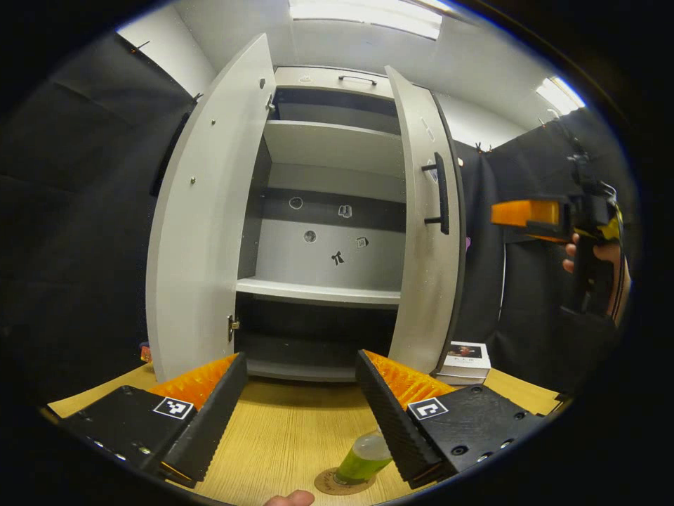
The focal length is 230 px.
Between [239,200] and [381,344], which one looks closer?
[239,200]

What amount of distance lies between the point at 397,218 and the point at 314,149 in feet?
1.183

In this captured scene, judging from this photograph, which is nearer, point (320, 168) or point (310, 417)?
point (310, 417)

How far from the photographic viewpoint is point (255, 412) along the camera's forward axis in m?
0.348

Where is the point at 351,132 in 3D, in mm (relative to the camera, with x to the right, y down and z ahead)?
(48, -344, 493)

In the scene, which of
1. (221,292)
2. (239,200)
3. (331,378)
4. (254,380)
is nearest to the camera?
(221,292)

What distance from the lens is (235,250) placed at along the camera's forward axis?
0.359 metres

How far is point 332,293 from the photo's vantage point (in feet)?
1.416

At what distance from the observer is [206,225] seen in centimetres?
23.2

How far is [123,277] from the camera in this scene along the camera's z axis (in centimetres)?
53.4

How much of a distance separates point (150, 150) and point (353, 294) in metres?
1.000

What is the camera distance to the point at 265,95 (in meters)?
0.378

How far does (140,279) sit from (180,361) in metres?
0.771

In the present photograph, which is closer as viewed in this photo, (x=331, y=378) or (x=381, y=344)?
(x=331, y=378)

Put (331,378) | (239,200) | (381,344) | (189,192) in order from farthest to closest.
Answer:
(381,344)
(331,378)
(239,200)
(189,192)

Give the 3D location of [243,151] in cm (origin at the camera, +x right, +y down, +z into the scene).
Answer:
(-15.7, -20.5, 33.3)

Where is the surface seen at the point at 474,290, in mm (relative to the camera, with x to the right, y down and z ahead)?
(529, 156, 731)

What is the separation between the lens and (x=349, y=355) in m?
0.522

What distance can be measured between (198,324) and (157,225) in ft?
0.484

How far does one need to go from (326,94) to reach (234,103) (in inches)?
15.47

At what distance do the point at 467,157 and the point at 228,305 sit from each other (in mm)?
942

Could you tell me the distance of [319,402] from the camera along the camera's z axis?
0.437 m

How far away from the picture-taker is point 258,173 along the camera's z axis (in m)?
0.511
